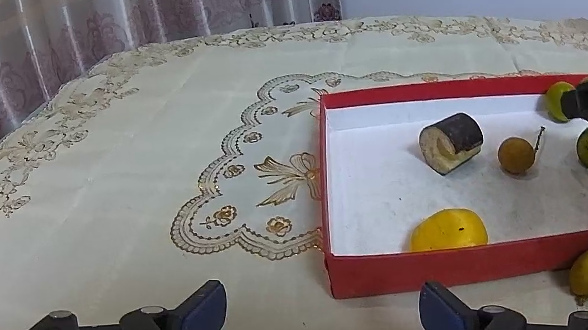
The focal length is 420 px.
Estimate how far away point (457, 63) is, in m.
0.463
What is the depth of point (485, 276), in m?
0.211
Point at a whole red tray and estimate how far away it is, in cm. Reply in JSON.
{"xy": [356, 276], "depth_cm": 20.8}
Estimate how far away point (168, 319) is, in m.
0.098
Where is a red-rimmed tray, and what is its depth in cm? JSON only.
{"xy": [378, 187], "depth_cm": 29.3}
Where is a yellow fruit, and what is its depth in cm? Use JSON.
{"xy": [450, 228], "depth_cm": 22.0}
